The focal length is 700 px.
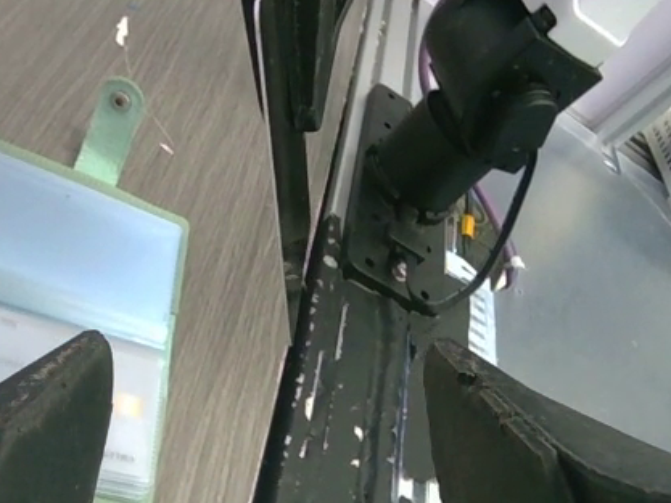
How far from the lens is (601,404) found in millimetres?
471

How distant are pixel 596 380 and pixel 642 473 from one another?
0.44m

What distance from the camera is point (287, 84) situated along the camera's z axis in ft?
0.52

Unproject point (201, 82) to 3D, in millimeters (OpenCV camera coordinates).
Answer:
(-82, -103, 421)

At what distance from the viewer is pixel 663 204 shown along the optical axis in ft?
2.48

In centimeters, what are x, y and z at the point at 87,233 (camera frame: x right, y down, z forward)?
(-10.8, -0.8, 29.5)

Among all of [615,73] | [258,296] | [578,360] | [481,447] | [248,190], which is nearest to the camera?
[481,447]

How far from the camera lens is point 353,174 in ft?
1.51

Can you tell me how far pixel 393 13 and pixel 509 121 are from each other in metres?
0.31

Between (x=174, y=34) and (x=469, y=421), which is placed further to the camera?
(x=174, y=34)

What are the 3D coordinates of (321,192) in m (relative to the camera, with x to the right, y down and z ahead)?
(-0.010, -0.037, 0.432)

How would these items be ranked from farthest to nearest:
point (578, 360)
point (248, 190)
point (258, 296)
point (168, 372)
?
point (578, 360) > point (248, 190) > point (258, 296) > point (168, 372)

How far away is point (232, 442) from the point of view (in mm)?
291

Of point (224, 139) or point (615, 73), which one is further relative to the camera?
point (615, 73)

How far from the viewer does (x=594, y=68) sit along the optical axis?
0.37 metres

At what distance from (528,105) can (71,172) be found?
23.1cm

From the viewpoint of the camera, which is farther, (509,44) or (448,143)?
(448,143)

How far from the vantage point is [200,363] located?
11.98 inches

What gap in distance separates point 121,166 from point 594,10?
0.24 metres

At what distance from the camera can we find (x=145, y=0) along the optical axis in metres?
0.44

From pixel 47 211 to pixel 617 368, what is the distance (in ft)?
1.33

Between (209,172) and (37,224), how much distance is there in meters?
0.12

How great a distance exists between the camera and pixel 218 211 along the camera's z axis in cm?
36.6
